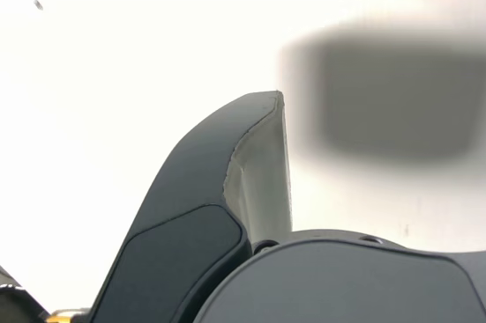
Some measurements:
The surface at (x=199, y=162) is 0.12 m above the tabletop.
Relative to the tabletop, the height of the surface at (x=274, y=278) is 0.15 m.
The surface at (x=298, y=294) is 0.15 m above the tabletop.
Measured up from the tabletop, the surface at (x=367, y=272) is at 0.14 m.
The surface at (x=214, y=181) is 0.12 m above the tabletop.
